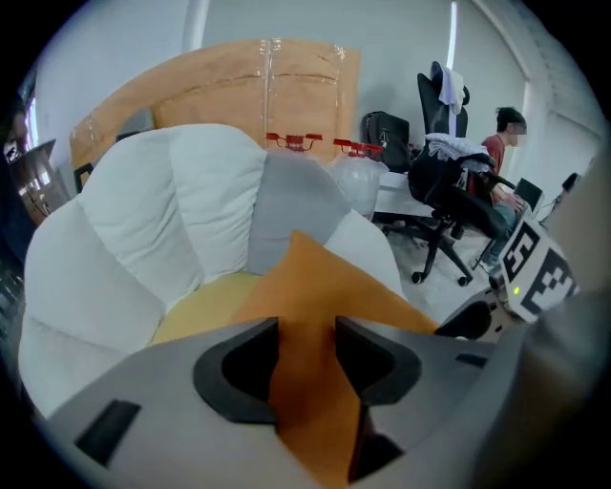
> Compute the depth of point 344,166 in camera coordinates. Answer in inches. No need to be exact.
20
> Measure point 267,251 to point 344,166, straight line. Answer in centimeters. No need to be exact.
42
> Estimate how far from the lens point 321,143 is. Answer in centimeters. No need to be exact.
60
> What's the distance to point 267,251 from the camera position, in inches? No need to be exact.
13
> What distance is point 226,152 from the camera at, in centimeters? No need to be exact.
27
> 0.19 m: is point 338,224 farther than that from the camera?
yes
